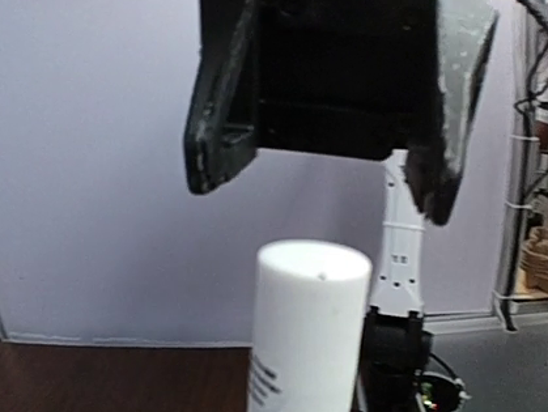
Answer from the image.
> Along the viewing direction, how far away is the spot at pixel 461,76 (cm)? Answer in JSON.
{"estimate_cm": 9.9}
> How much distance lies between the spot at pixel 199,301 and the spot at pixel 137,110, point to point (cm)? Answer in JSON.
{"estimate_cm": 33.9}
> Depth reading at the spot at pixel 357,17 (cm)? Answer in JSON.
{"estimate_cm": 13.6}
